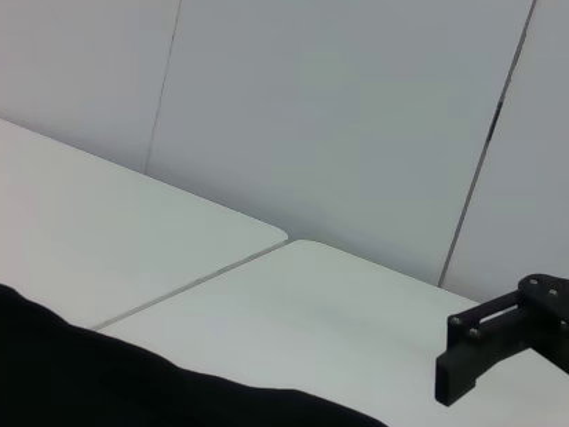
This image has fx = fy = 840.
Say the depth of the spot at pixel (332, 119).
85.7 centimetres.
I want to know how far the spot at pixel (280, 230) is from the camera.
89.4 centimetres.
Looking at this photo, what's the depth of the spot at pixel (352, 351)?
65.3 centimetres.
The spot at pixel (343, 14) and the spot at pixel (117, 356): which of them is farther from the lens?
The spot at pixel (343, 14).
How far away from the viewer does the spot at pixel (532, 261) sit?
80.9 centimetres.
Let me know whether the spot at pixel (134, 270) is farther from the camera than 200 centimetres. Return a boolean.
False
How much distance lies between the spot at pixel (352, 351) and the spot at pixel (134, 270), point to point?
19.3 centimetres.
